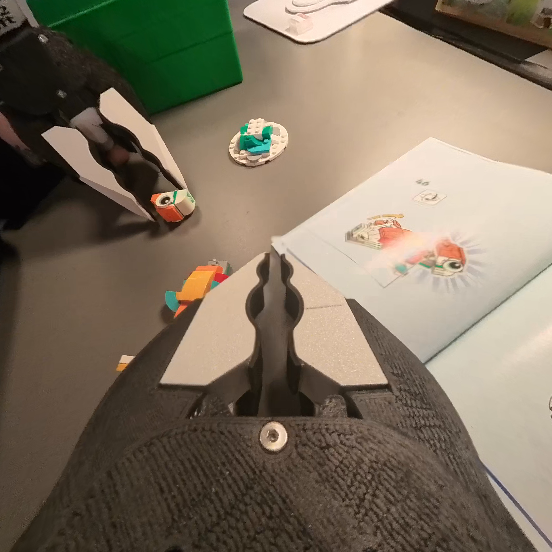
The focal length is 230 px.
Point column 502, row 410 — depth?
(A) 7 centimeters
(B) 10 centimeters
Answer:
(B)
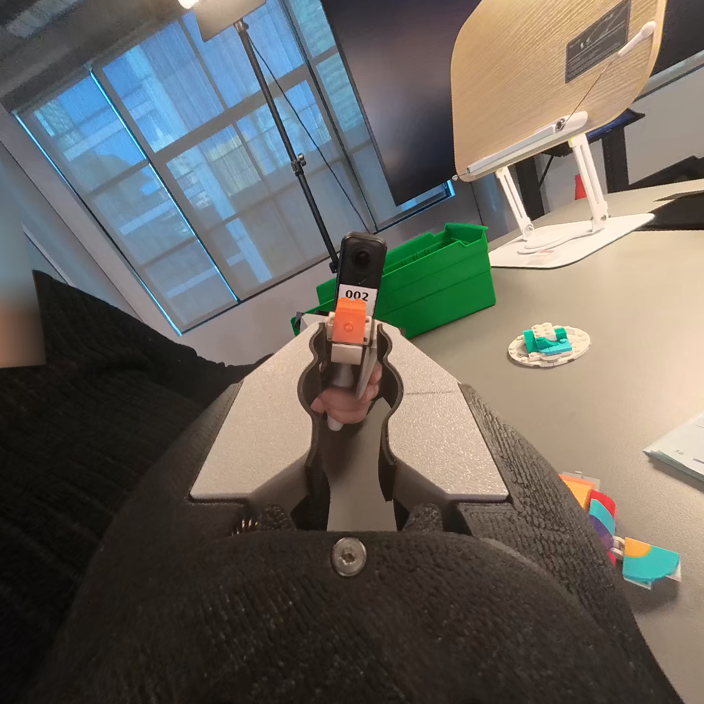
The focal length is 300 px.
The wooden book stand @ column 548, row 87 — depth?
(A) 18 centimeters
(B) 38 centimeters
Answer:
(B)
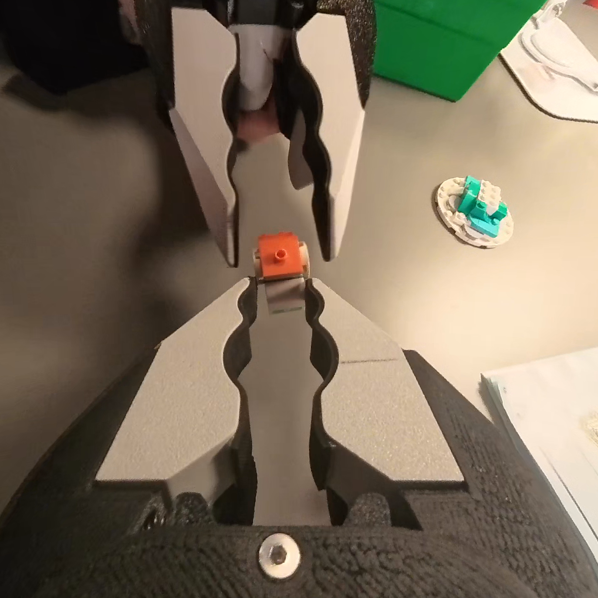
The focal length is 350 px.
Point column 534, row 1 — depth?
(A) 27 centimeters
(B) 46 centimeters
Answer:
(A)
